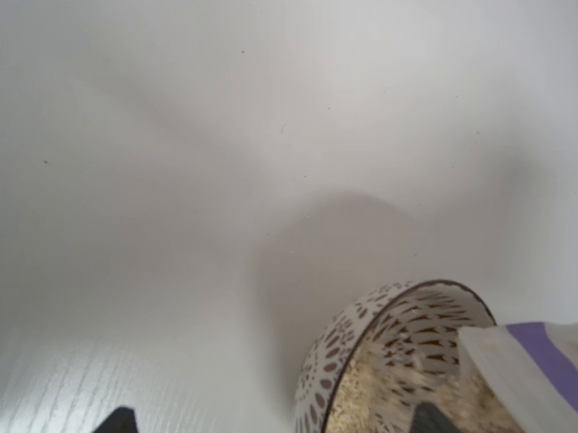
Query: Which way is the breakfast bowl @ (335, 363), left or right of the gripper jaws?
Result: Right
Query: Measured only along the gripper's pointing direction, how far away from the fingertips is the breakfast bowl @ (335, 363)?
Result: 2.9 centimeters
